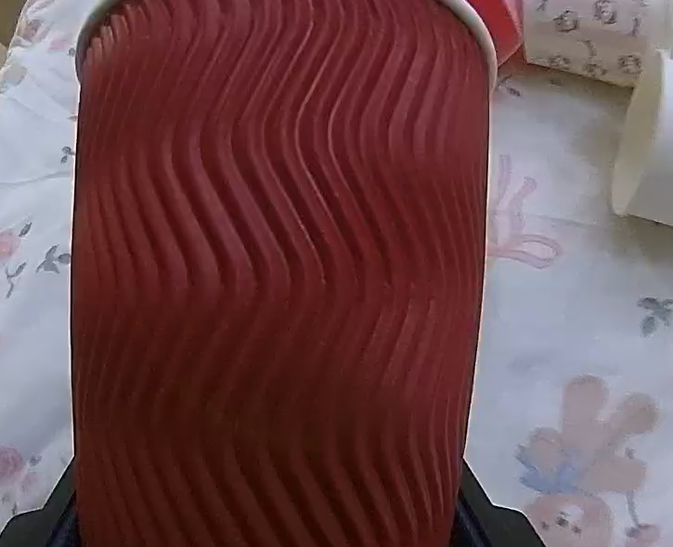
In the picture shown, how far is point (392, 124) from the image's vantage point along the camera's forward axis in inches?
2.97

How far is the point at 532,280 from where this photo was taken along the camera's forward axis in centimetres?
22.6

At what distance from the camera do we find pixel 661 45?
0.21 meters

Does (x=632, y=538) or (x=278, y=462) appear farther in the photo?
(x=632, y=538)

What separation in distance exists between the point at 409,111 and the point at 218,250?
0.106ft

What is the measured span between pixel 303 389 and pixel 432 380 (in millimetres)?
19

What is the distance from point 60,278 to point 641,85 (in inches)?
11.59

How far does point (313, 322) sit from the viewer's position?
0.07 m

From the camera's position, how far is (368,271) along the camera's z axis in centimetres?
7.3

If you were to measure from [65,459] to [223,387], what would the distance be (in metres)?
0.20

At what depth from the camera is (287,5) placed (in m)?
0.07

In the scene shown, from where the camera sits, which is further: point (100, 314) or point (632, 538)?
point (632, 538)

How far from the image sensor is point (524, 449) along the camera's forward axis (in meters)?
0.20

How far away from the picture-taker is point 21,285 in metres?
0.28

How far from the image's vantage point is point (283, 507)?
6.8 centimetres

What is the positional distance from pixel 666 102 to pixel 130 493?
202mm

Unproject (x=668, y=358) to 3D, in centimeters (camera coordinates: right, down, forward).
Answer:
(13.4, 3.1, 19.9)

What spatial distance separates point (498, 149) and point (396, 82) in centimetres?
19.6

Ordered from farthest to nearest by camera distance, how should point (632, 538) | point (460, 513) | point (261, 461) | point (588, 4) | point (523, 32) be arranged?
point (523, 32) → point (588, 4) → point (632, 538) → point (460, 513) → point (261, 461)

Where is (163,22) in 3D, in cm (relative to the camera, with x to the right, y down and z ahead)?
(-2.4, -3.7, 7.5)

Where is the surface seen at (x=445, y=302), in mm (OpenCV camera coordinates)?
(15, 4, 80)

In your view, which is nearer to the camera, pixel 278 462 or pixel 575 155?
pixel 278 462

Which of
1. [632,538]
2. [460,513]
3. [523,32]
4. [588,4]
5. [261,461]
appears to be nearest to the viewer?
[261,461]
